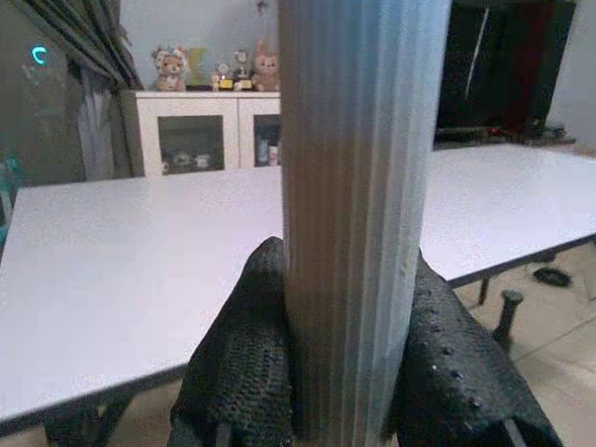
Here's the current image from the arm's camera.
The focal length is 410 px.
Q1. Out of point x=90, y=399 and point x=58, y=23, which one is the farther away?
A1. point x=58, y=23

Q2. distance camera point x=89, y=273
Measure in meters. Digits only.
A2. 0.489

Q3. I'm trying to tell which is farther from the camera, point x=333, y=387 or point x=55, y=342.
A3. point x=55, y=342

